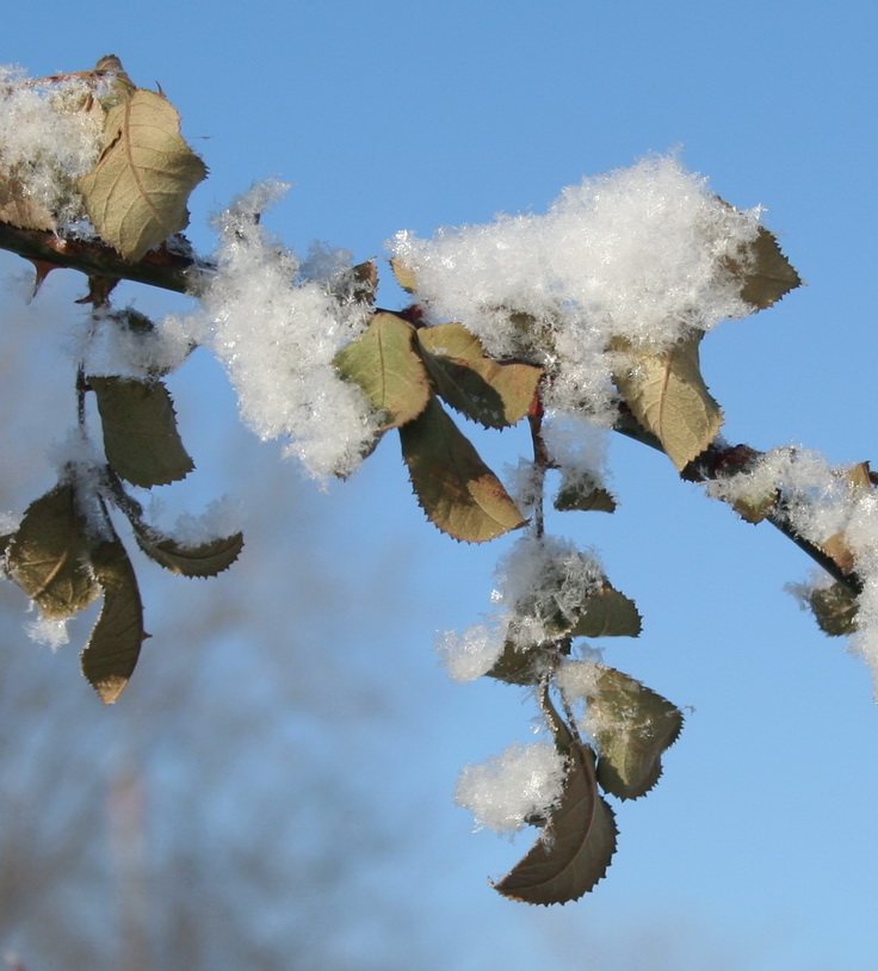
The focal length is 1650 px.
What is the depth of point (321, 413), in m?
0.262
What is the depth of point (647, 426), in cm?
26.7
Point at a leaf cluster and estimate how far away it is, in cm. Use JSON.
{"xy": [428, 426], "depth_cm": 26.5}
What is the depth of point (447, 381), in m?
0.267
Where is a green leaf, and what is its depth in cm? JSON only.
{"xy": [141, 175], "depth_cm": 27.1}
